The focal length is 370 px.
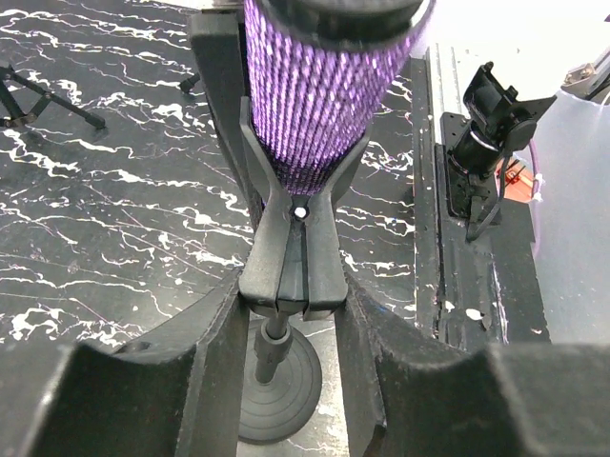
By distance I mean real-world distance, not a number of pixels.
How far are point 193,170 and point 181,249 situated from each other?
112mm

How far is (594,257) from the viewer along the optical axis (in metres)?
0.481

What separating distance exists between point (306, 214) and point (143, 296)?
0.311 meters

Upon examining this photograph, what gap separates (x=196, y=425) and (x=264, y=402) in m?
0.289

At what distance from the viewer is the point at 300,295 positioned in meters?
0.114

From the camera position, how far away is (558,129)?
61.1cm

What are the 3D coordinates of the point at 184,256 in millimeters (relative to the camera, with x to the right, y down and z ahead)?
(-123, 27, 406)

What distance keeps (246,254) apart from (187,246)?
66 millimetres

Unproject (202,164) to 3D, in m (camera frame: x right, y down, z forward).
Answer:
(-0.121, -0.086, 0.475)

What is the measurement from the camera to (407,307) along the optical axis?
0.409 m

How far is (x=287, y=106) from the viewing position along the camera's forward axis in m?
0.101

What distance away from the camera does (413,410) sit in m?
0.057

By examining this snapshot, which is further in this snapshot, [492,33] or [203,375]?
[492,33]

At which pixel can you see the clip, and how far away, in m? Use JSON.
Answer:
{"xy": [291, 267], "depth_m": 0.116}

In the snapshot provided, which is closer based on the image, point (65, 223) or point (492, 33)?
point (65, 223)

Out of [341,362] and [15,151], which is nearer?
[341,362]

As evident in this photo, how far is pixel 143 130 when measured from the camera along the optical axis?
19.33 inches

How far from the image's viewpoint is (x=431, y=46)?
0.688 metres
